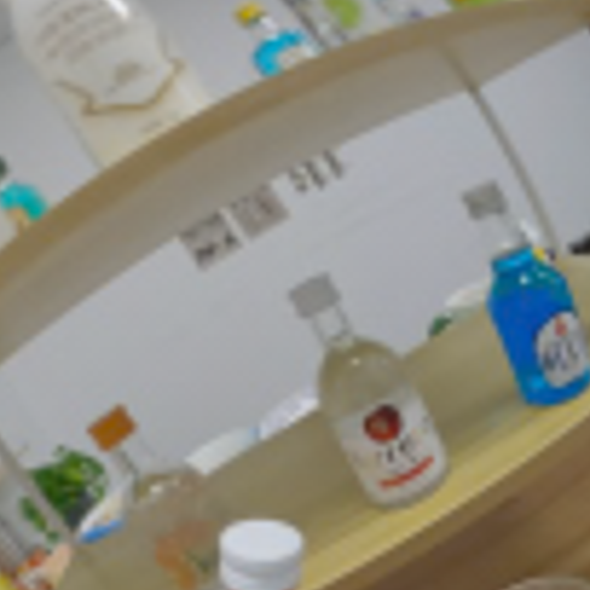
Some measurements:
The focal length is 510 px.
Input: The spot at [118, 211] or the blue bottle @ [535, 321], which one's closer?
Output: spot at [118, 211]
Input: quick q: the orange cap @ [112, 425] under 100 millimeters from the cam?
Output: No.
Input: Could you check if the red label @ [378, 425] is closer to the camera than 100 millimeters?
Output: No.
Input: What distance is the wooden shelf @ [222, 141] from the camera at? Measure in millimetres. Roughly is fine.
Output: 169
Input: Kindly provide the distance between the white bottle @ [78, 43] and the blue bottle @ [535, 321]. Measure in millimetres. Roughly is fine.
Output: 210
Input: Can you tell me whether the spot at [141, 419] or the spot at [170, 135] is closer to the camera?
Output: spot at [170, 135]
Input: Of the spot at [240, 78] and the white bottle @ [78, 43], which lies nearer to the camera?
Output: white bottle @ [78, 43]
